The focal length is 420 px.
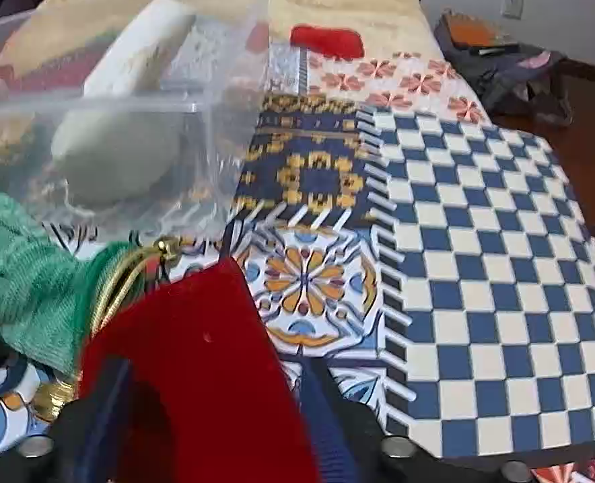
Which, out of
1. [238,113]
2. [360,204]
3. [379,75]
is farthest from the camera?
[379,75]

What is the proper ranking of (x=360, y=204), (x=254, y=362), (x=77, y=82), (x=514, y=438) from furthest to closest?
1. (x=77, y=82)
2. (x=360, y=204)
3. (x=514, y=438)
4. (x=254, y=362)

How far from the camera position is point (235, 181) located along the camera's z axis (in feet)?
0.618

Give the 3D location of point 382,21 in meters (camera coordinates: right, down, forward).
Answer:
(0.130, -0.302, 0.513)

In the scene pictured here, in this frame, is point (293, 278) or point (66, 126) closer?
point (66, 126)

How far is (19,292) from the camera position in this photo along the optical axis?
5.00 inches

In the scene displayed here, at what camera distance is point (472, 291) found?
0.549 ft

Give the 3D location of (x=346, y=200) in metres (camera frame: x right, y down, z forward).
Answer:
(0.024, -0.020, 0.198)

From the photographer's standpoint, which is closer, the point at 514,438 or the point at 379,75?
the point at 514,438

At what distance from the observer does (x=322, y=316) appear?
0.158 meters

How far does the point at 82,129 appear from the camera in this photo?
0.131 meters

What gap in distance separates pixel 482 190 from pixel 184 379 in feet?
0.580

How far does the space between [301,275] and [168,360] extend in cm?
7.5

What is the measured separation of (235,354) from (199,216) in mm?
75

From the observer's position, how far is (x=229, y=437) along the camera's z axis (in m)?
0.103

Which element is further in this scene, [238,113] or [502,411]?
[238,113]

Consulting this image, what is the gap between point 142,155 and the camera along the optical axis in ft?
0.461

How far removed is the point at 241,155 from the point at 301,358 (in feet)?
0.333

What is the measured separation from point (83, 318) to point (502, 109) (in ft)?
4.430

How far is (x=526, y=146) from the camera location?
0.235m

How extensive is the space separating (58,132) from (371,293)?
13.7 centimetres

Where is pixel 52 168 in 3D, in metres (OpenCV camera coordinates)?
(-0.099, -0.032, 0.148)

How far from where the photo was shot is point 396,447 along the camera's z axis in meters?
0.077
